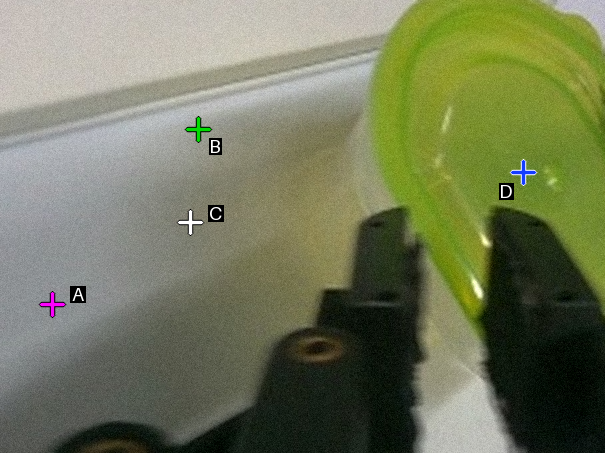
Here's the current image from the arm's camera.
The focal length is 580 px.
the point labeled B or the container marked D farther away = The point labeled B.
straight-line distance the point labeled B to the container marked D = 9.7cm.
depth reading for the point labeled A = 14.4cm.
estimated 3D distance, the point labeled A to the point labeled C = 4.0cm.
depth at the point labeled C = 16.7cm.
